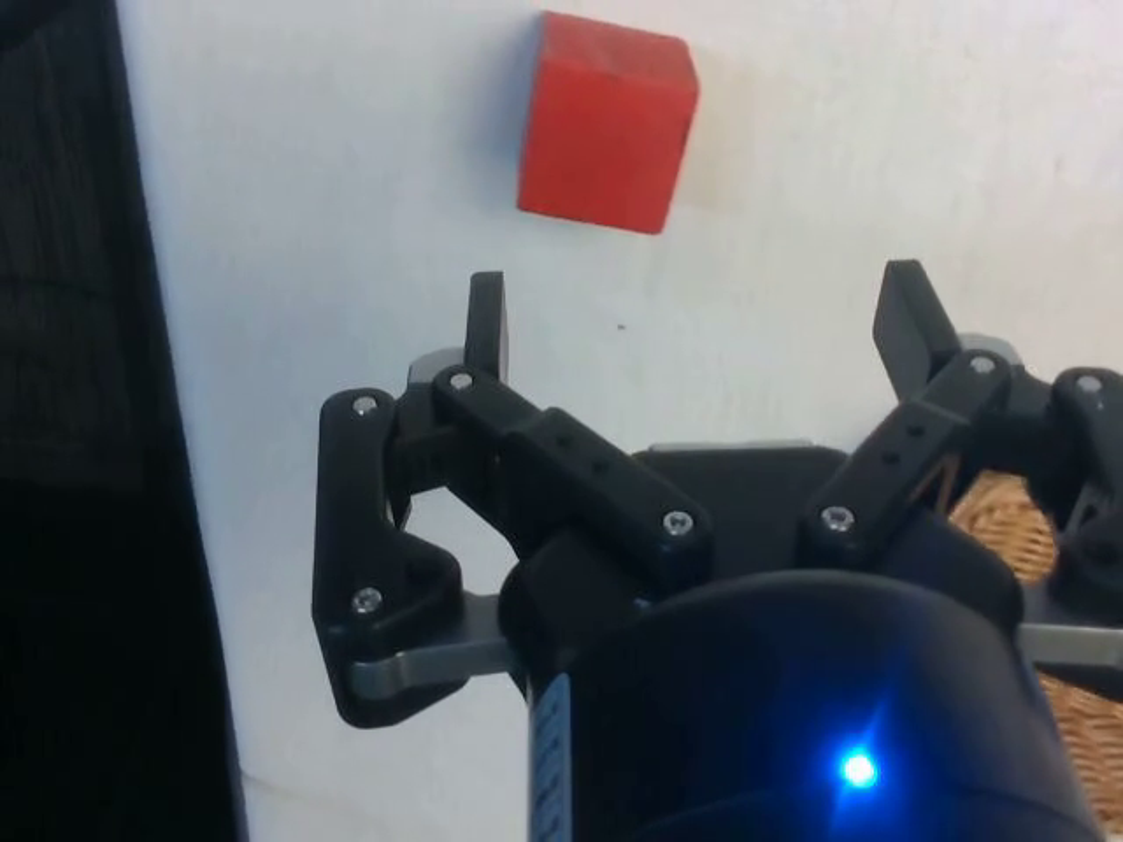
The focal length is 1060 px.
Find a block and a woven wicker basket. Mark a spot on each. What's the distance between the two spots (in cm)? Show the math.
Block: at (615, 100), depth ≈ 32.3 cm
Woven wicker basket: at (995, 513), depth ≈ 40.4 cm
Gap in the image plane ≈ 19.6 cm
Depth gap = 40.4 − 32.3 = 8.1 cm
Distance = √(gap in the image plane² + depth gap²) = √(19.6² + 8.1²) = 21.2 cm
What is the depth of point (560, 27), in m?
0.344
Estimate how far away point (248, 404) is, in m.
0.452
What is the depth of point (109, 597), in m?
1.415
